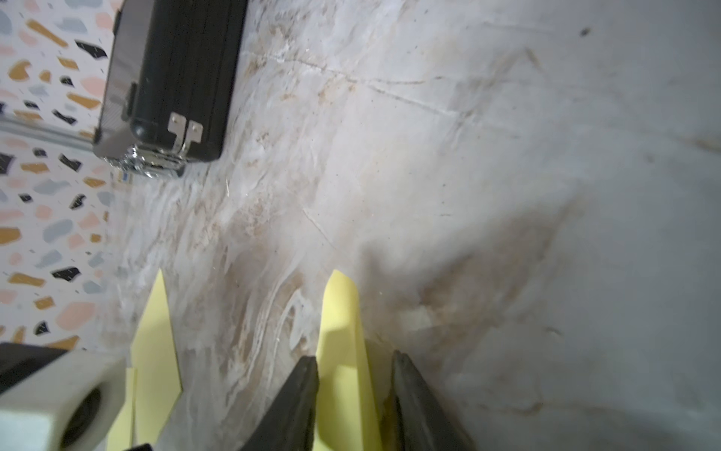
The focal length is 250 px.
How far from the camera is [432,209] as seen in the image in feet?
0.32

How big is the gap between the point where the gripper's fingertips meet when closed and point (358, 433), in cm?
2.0

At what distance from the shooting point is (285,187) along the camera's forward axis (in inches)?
6.32

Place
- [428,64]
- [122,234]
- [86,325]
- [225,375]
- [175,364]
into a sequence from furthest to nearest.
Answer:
[86,325] → [122,234] → [175,364] → [225,375] → [428,64]

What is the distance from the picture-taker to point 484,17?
93 millimetres

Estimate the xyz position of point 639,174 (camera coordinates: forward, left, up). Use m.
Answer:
(0.064, -0.072, 0.012)

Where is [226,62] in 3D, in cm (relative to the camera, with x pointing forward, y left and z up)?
(22.0, 11.2, 13.1)

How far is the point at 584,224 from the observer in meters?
0.07

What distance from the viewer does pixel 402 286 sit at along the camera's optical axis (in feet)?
0.33

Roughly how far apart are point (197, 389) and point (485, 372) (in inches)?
8.97

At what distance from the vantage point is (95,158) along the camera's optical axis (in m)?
0.69

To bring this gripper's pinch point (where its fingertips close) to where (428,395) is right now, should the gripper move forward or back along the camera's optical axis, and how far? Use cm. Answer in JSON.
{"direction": "back", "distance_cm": 2.3}

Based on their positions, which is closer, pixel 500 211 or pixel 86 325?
pixel 500 211

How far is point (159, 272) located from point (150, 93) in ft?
0.68

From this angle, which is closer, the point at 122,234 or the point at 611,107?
the point at 611,107

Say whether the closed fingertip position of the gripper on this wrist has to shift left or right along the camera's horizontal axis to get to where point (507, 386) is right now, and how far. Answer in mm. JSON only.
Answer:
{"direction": "right", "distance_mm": 45}

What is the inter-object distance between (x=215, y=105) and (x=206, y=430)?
0.789 ft

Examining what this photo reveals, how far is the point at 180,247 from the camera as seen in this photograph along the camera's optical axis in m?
0.27

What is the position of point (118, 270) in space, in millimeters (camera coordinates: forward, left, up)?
(472, 445, -81)

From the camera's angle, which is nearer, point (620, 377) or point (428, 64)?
point (620, 377)

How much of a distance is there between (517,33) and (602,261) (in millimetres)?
73

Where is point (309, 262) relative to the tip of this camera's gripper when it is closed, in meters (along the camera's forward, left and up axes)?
(0.043, 0.025, 0.031)

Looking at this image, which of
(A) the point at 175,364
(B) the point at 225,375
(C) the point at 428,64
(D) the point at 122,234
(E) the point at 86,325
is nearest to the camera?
(C) the point at 428,64

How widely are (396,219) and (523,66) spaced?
65 millimetres

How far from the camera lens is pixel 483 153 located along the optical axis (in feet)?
0.29

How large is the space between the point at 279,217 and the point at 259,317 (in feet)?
0.20

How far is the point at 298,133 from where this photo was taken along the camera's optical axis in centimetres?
15.9
